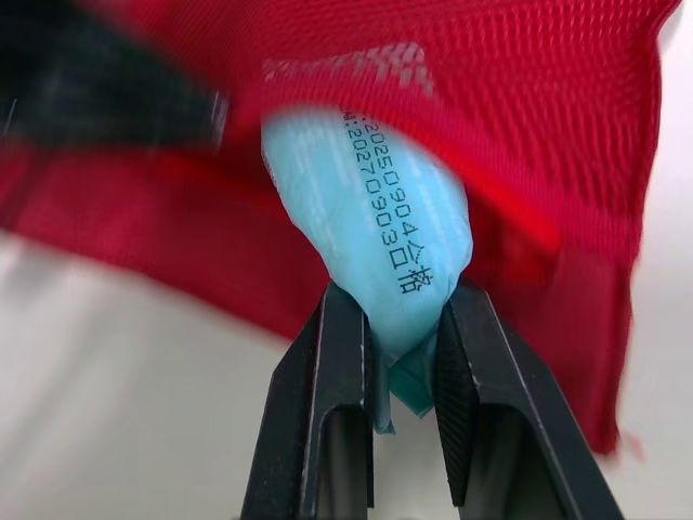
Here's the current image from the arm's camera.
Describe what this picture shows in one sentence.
A black gripper pinches the end of a light blue packet with printed dates, which is partly inside a red mesh pouch above a white surface.
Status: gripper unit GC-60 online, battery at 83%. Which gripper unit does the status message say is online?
Unit GC-60
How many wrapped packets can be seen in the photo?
There is one wrapped packet.
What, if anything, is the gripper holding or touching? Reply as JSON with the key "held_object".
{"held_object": "light blue packet"}
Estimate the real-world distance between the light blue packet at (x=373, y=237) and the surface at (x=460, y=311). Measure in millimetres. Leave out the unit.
20
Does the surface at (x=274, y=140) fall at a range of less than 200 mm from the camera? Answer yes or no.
yes
